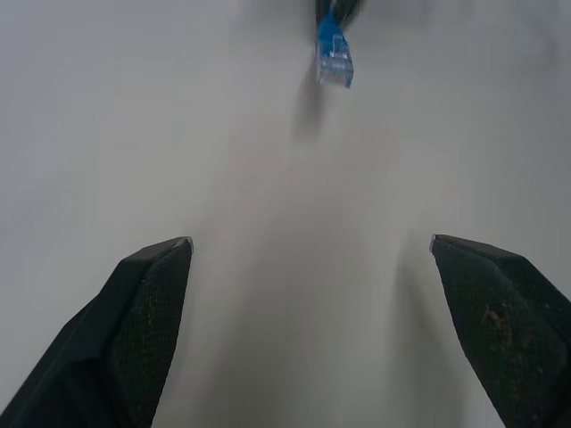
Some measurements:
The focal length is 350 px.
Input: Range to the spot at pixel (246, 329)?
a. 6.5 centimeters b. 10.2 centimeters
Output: b. 10.2 centimeters
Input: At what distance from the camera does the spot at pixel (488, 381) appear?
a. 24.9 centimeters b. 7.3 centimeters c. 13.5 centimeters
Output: b. 7.3 centimeters
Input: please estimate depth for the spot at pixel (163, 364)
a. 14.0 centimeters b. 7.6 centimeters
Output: b. 7.6 centimeters
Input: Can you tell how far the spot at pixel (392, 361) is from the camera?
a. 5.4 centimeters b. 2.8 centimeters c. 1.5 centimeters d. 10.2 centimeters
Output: d. 10.2 centimeters
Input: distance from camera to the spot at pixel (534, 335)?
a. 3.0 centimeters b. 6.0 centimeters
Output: b. 6.0 centimeters
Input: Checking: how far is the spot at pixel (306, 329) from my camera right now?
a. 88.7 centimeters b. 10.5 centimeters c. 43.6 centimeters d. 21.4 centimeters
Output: b. 10.5 centimeters
